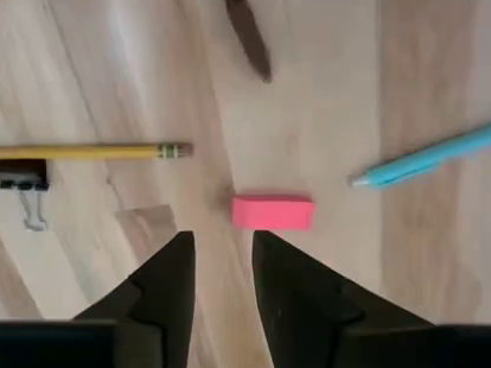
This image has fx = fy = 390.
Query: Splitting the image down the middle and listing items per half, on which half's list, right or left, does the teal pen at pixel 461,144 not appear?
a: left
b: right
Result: a
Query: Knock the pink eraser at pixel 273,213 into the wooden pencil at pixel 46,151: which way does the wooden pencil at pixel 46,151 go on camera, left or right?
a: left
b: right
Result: a
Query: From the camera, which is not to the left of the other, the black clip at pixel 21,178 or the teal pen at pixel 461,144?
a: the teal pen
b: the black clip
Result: a
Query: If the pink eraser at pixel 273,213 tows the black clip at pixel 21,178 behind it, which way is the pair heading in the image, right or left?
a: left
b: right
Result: b
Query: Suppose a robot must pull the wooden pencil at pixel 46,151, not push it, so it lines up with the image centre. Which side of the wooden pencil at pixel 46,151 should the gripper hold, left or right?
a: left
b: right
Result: b
